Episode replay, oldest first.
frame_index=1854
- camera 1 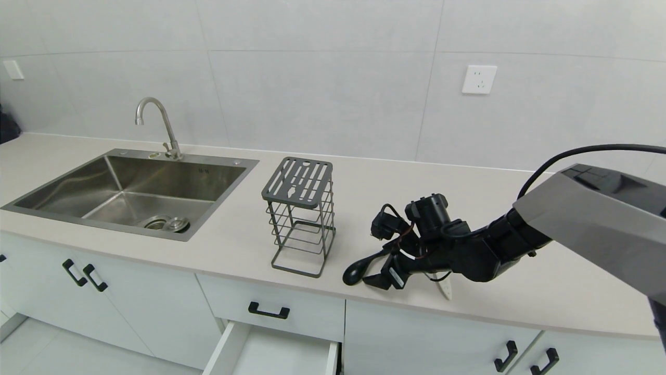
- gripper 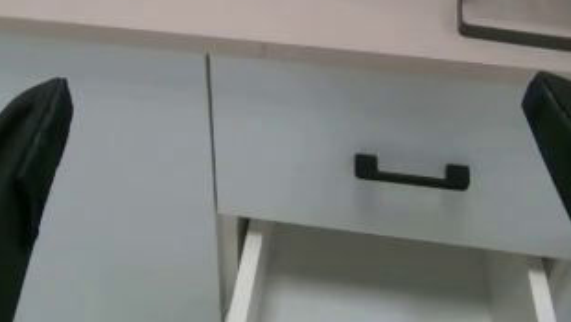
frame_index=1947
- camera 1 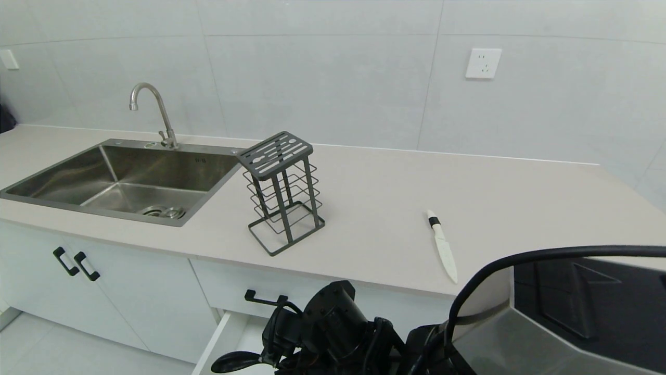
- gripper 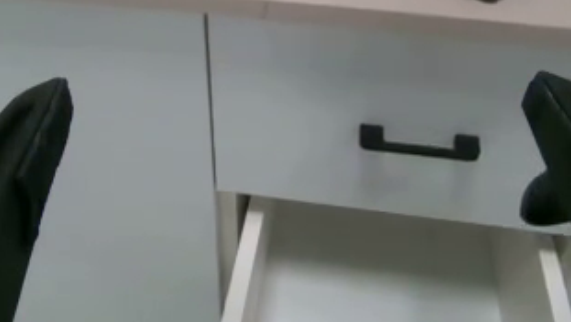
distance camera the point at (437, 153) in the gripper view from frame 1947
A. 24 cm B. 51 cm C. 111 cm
B
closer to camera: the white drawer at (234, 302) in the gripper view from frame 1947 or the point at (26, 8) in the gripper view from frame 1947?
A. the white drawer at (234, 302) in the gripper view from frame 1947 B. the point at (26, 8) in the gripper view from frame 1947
B
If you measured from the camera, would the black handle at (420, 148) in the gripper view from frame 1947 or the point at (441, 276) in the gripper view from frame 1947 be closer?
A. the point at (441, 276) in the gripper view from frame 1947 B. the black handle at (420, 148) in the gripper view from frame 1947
B
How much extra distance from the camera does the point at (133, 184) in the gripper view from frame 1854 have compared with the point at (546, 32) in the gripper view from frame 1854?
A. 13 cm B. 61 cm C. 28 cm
A
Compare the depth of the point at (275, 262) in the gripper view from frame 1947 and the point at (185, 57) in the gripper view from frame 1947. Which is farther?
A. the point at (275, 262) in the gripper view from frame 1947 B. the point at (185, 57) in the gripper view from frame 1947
A
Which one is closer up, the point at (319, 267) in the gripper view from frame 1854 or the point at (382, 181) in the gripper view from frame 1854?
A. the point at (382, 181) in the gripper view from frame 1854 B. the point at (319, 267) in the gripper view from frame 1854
A
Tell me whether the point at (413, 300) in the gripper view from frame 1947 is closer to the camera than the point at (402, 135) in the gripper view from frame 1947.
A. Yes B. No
B
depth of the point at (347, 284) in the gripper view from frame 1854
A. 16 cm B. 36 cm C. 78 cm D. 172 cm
C
